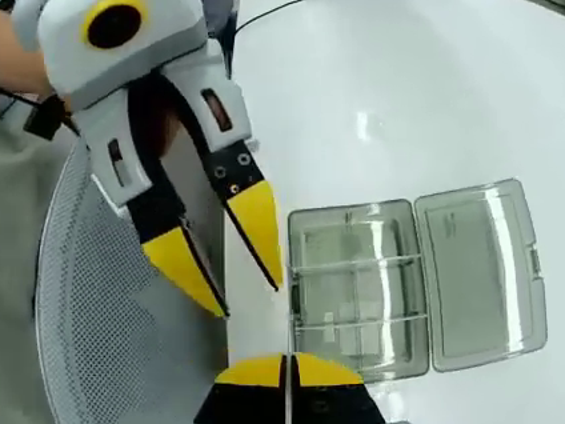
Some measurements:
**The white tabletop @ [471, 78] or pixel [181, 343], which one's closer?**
That's pixel [181, 343].

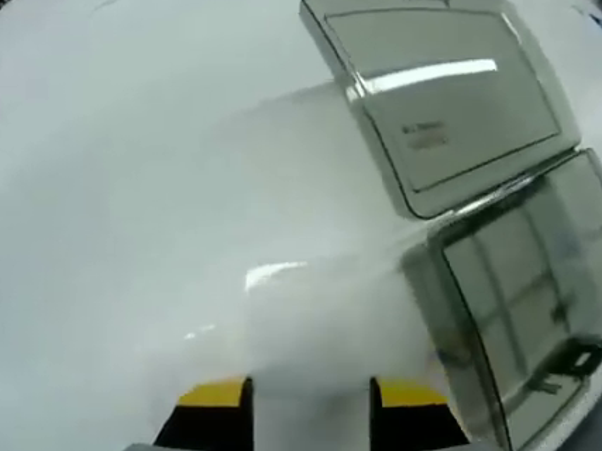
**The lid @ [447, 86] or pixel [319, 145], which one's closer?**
That's the lid @ [447, 86].

